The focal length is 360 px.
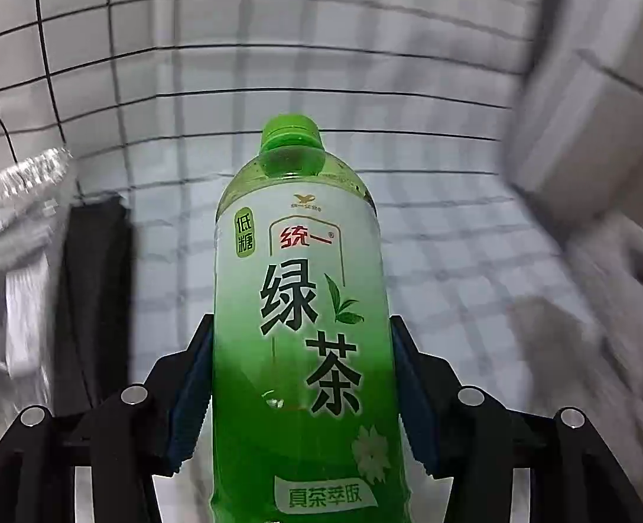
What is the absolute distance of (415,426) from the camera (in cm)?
8.5

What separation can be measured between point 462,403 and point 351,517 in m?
0.037

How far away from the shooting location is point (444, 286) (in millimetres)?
261

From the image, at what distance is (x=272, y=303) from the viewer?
10.0cm

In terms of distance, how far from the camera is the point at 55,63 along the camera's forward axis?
0.536ft

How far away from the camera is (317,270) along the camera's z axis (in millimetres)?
105

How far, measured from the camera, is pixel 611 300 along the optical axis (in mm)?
280

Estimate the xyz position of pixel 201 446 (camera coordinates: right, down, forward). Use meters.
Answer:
(-0.058, 0.094, 0.158)

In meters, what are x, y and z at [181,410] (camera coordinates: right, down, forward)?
(-0.032, 0.036, 0.077)

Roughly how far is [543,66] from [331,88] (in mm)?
370

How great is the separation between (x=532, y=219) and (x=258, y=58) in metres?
0.301

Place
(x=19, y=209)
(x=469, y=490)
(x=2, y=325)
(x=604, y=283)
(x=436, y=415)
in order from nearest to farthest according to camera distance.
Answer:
(x=469, y=490)
(x=436, y=415)
(x=2, y=325)
(x=19, y=209)
(x=604, y=283)

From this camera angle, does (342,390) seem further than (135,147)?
No

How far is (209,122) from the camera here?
26.4 cm

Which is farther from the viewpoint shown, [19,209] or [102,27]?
[19,209]

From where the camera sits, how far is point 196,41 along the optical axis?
0.206 m

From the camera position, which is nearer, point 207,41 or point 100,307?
point 100,307

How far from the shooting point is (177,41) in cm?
20.2

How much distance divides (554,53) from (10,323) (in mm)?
647

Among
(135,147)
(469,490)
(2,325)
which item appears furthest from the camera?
(135,147)

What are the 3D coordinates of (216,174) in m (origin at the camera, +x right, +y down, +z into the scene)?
(-0.088, -0.072, 0.289)

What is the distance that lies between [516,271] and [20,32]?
413mm

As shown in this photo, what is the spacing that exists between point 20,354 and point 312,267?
0.168 metres
